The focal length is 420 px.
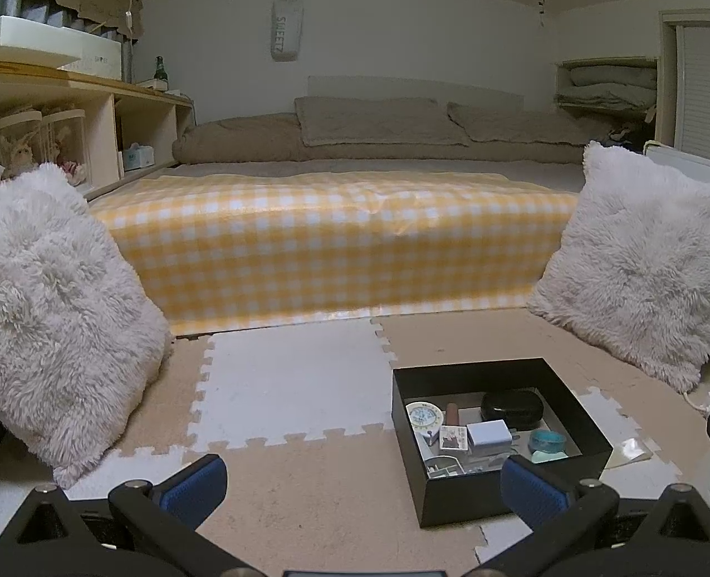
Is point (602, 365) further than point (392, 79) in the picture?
No

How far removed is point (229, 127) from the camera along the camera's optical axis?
5.569 ft

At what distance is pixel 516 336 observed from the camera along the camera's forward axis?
0.687m

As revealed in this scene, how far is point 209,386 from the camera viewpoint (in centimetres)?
56.5

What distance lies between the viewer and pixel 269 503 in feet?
1.219

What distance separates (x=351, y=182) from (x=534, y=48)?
1984 millimetres

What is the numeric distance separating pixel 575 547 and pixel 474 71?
94.41 inches

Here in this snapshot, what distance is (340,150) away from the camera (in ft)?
5.530

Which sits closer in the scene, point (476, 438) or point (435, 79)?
point (476, 438)

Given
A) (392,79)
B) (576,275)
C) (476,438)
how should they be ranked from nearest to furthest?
(476,438)
(576,275)
(392,79)

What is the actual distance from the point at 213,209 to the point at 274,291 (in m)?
0.180

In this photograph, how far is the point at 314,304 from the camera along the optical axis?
0.739m

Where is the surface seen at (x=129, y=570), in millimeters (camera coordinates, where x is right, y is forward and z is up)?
(-39, 50, -45)

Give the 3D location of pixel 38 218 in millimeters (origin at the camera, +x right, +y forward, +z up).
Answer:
(-403, 417, 110)

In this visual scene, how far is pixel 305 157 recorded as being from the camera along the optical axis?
167.1 centimetres

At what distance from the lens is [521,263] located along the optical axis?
2.495ft

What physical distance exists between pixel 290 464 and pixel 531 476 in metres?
0.367

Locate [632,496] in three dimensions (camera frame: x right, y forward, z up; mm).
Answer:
(312, 343, -217)

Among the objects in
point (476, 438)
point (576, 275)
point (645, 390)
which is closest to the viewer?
point (476, 438)

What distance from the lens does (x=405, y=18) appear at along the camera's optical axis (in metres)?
1.841

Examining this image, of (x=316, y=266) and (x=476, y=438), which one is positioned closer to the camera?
(x=476, y=438)

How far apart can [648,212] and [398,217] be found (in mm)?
430

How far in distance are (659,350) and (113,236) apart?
91.2cm
